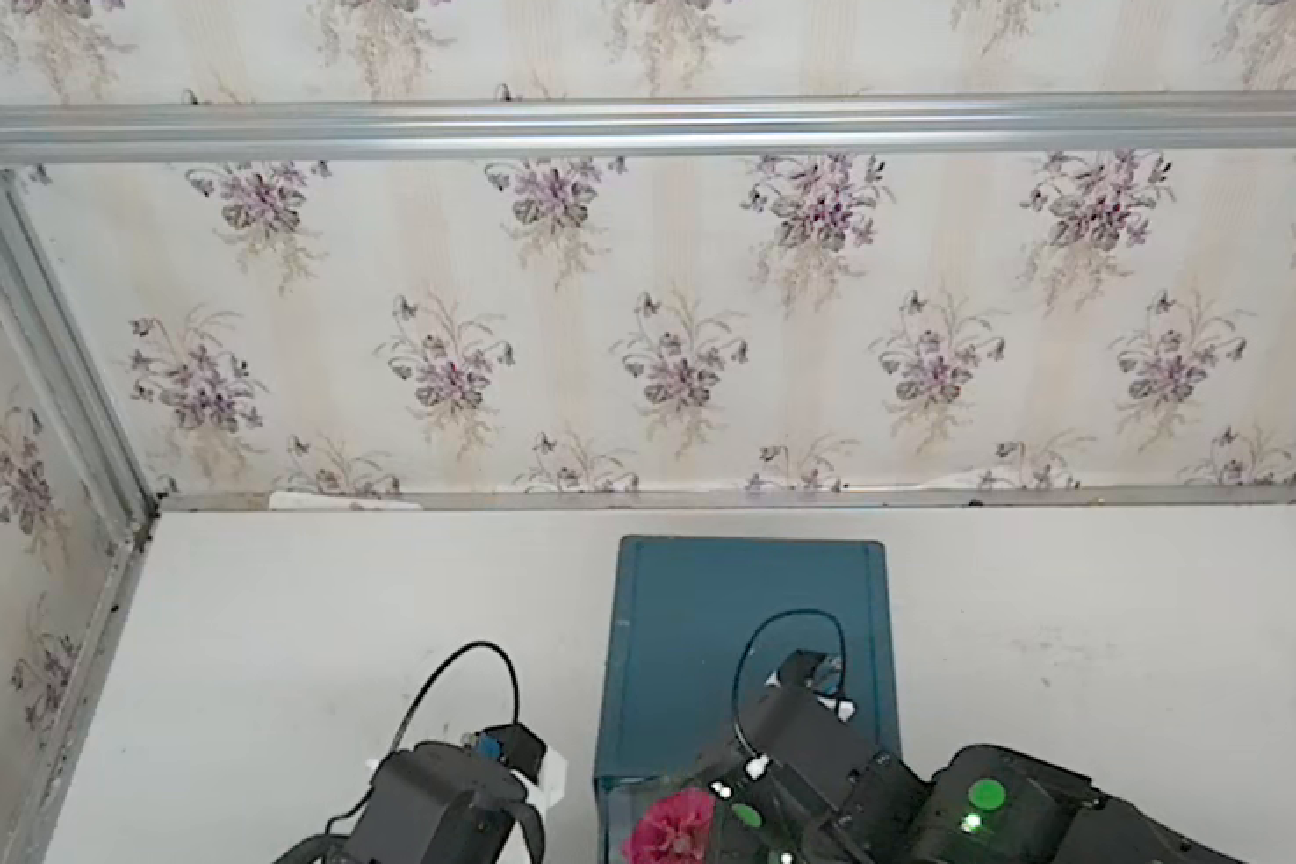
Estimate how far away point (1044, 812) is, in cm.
53.0
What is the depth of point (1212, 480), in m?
1.276
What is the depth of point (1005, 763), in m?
0.542
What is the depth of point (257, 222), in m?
1.043
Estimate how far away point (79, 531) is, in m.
1.174
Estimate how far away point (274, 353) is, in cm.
113.5
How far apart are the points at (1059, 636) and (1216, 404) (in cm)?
27.9
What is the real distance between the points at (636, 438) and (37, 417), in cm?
52.2
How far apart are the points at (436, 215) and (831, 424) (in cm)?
40.3
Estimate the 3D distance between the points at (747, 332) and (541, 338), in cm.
18.2
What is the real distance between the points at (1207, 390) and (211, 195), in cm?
88.3
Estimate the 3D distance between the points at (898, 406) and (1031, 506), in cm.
17.0
